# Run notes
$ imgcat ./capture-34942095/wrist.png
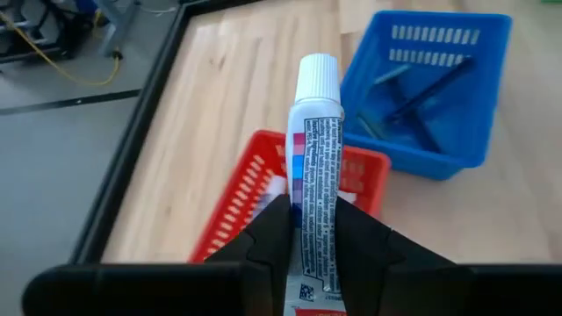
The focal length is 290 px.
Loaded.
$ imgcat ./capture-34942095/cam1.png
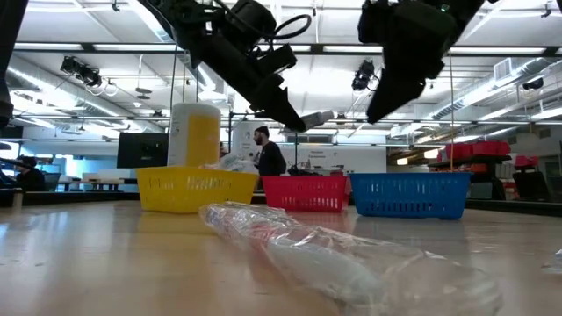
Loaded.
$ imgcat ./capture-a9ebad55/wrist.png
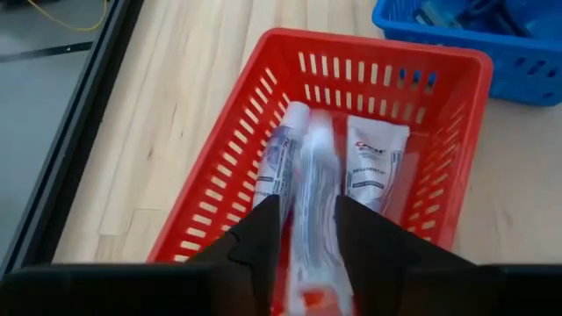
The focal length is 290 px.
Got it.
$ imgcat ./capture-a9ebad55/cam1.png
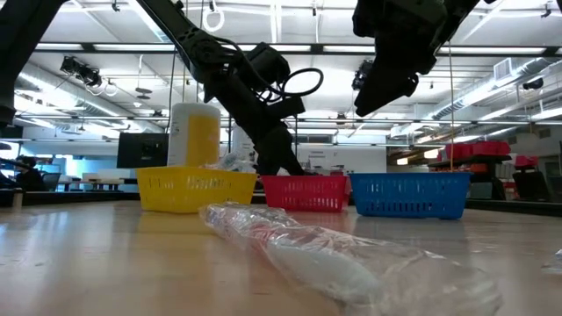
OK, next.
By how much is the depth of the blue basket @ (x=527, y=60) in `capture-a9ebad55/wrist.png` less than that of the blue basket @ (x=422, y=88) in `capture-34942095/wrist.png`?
15.4cm
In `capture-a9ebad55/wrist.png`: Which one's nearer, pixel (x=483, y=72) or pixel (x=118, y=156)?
pixel (x=483, y=72)
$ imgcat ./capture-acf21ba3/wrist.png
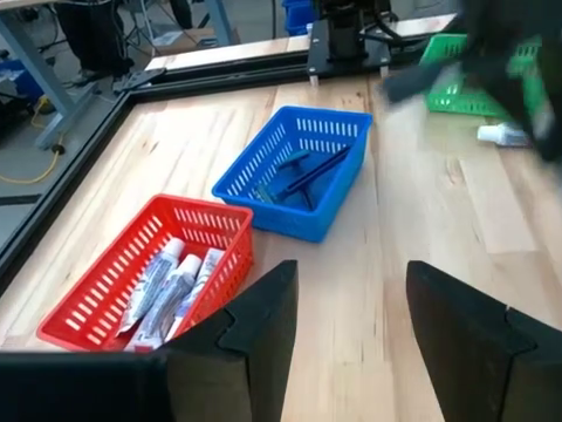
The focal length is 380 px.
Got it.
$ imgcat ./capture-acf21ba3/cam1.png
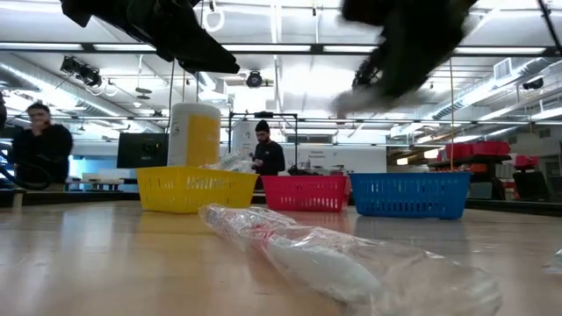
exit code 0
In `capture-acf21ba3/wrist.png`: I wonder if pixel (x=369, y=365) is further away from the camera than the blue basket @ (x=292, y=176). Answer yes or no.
no
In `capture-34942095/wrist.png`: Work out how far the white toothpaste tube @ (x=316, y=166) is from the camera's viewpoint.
~8.9cm
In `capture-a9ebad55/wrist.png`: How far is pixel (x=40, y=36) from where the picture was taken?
~194.7cm
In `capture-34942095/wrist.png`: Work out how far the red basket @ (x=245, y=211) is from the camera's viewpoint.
~23.9cm
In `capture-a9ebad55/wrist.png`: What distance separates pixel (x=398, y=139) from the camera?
~16.2cm
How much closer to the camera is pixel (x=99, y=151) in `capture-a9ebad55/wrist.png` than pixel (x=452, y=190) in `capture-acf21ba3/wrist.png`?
12.8cm
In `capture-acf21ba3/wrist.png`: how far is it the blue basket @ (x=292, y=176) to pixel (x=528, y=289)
~25.3cm
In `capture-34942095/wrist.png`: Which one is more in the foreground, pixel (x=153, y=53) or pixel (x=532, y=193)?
pixel (x=532, y=193)
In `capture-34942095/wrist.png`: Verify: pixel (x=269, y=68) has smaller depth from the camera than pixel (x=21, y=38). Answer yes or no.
yes
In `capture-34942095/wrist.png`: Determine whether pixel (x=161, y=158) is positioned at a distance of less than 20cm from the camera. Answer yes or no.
no
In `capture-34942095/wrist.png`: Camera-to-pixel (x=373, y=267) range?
~6.2cm
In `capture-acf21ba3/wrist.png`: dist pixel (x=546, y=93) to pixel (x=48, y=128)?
~281.8cm
